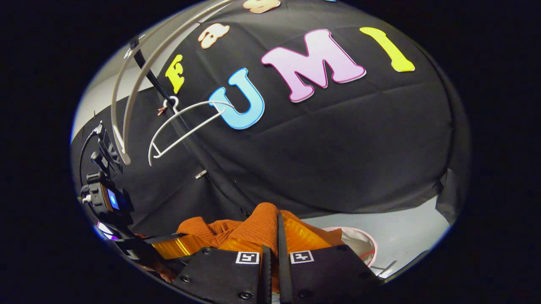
I'd like the distance from the camera to the spot at column 355, row 152. Tell me briefly. Answer: Roughly 51.5 centimeters from the viewpoint.
What distance separates the spot at column 355, row 152 from the spot at column 261, row 191? Tell me briefly. Answer: approx 72.0 centimeters
Please verify whether the lens is less than 25 centimeters from the spot at column 333, row 158. Return a boolean. Answer: false
Checking: how far is the spot at column 216, row 194 from my camera right now? Tell me briefly. Answer: Maybe 99.9 centimeters.
Please compute the straight-line distance between the spot at column 320, row 112 and the spot at column 216, row 194. Tell me briefly. Answer: Just about 100.0 centimeters.
how far past the spot at column 253, row 82 is the spot at column 261, row 191, depth-wise
Tell me briefly. Answer: The spot at column 261, row 191 sits 47.4 centimeters further back.
what is distance of the spot at column 320, row 112 to the camera
Tell me briefly. Answer: Approximately 47.7 centimeters.
What's the depth to the spot at column 306, row 134? Tell me briefly. Answer: Its depth is about 56.2 centimeters.
